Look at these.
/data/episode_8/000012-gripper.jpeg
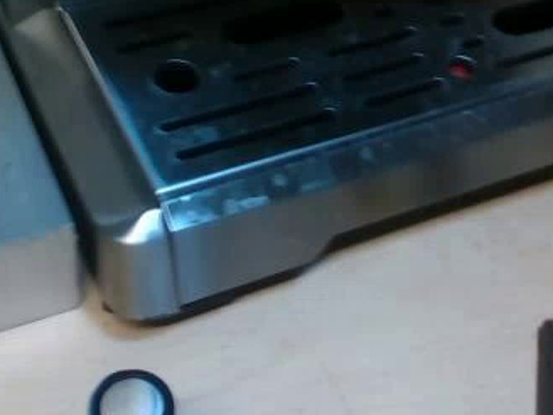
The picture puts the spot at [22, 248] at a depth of 35.1 cm.
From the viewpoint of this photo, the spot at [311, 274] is 41.4 cm away.
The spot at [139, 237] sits 35.2 cm from the camera.
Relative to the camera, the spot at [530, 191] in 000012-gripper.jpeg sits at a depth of 45.5 cm.
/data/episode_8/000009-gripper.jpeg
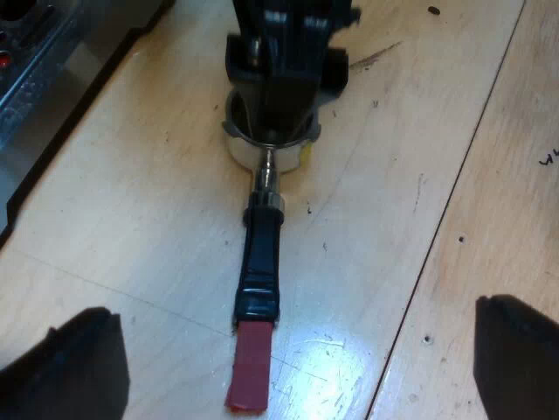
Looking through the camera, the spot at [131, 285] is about 32.9 cm away.
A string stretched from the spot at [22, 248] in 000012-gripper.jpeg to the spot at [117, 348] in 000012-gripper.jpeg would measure 5.7 cm.
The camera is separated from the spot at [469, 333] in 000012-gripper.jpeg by 40.3 cm.
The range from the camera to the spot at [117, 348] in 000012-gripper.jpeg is 38.2 cm.
